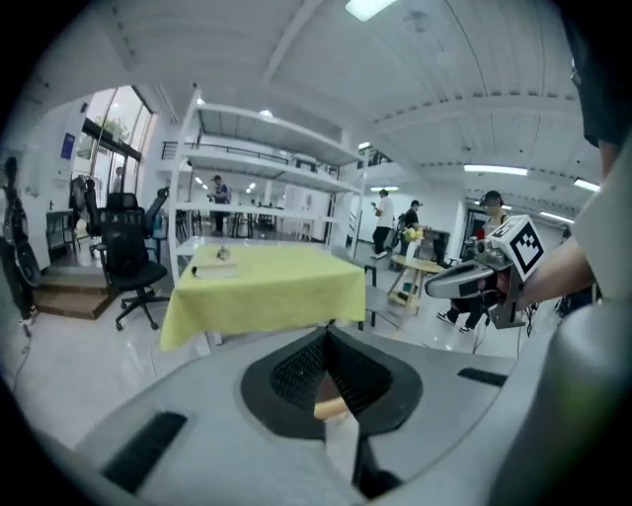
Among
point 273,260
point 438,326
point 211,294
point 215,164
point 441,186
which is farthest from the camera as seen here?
point 441,186

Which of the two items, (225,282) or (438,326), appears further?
(438,326)

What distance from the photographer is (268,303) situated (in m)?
0.519

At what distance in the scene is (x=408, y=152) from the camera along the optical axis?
2.766 m

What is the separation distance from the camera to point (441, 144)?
6.683 feet

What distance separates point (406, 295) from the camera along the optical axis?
5.105ft

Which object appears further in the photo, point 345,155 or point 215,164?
point 345,155

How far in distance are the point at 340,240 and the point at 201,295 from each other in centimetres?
217.4

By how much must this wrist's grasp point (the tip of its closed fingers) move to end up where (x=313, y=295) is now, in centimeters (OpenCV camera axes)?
(-4.1, 13.6, 52.4)

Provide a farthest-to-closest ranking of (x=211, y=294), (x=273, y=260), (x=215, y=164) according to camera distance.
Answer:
(x=215, y=164)
(x=273, y=260)
(x=211, y=294)

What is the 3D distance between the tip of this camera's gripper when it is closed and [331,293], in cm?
60.0

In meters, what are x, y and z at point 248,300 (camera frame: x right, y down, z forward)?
(-0.251, 0.168, 0.473)

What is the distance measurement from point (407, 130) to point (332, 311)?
319.7 cm

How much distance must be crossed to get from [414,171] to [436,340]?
3.717 meters

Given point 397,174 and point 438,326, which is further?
point 397,174

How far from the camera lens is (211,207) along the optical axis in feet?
3.404

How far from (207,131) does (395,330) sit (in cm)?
302.9

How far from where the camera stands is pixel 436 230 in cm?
392.5

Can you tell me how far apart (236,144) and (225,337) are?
728.0 cm

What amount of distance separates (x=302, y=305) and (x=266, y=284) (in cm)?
19.7

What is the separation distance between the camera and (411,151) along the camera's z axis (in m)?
2.684

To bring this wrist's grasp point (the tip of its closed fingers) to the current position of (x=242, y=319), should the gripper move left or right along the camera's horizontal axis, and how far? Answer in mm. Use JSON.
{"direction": "left", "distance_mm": 290}

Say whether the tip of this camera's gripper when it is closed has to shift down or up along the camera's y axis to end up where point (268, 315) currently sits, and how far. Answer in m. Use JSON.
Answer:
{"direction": "down", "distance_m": 0.189}

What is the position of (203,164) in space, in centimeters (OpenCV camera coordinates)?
(-116.0, -87.1, 112.9)

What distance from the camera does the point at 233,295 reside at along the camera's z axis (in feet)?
1.443

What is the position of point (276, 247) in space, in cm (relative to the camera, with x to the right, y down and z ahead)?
(-31.3, -3.4, 103.5)

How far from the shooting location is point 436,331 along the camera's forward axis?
1.353m
